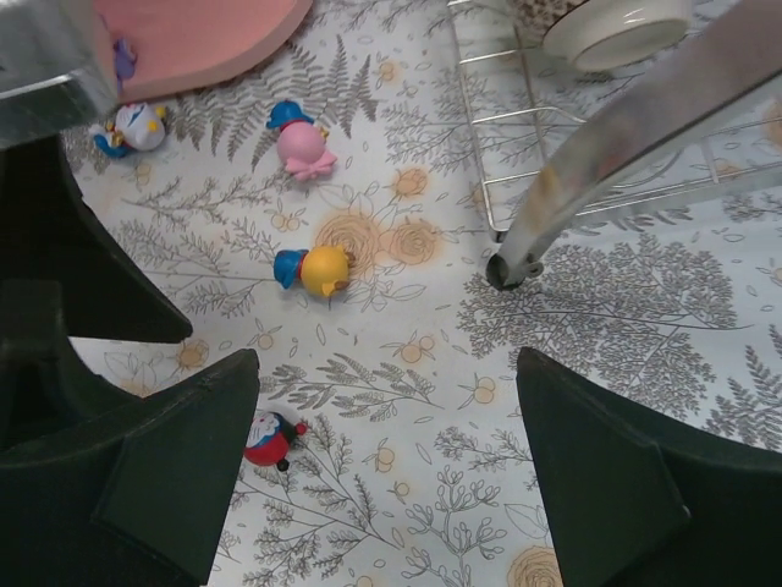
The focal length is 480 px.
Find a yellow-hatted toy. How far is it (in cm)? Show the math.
Location: (321, 268)
Endpoints: (274, 271), (348, 271)
Size in the image = 348 − 274 = 74 px
Real size ≈ 4.3 cm
Distance = focal length × real size / size in the image = 480 × 4.3 / 74 = 27.9 cm
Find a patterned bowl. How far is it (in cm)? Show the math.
Location: (601, 36)
Endpoints: (523, 35), (684, 35)
Size in the image = 684 − 523 = 161 px
Real size ≈ 7.6 cm
Distance = focal length × real size / size in the image = 480 × 7.6 / 161 = 22.7 cm
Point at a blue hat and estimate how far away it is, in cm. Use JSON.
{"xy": [286, 110], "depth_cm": 29.6}
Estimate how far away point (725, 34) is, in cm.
10.2
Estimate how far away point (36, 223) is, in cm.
16.0
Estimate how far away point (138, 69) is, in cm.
30.5
